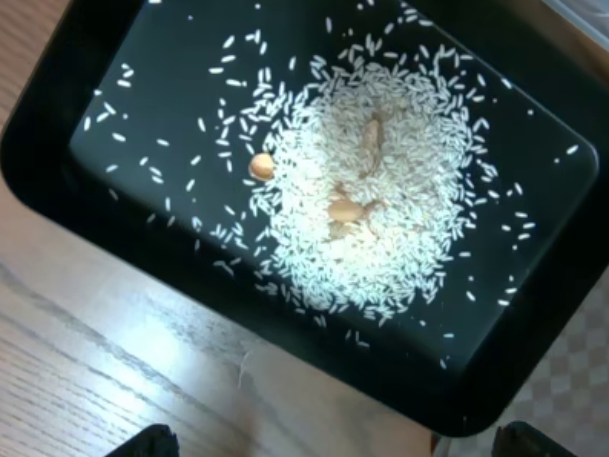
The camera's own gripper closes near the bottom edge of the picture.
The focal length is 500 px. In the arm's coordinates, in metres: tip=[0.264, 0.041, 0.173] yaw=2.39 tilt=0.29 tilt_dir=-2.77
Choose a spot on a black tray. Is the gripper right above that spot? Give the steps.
Black tray: pixel (594, 187)
Where the gripper would land: (288, 269)
Offset right in the picture ≈ 0.171 m
Offset up in the picture ≈ 0.047 m
Picture right, in the arm's axes = (cos(yaw), sin(yaw)) = (cos(2.39), sin(2.39)) = (-0.731, 0.683)
Picture up, in the arm's axes = (-sin(yaw), cos(yaw)) = (-0.683, -0.731)
Move = offset right * picture right + offset up * picture up = 0.171 * (-0.731, 0.683) + 0.047 * (-0.683, -0.731) = (-0.157, 0.082) m
Goal = tip + move = (0.264, 0.041) + (-0.157, 0.082) = (0.107, 0.123) m
Distance to move = sqrt((-0.157)^2 + 0.082^2) = 0.177 m
Lined up (within 0.02 m)? 0.177 >= 0.02, so no
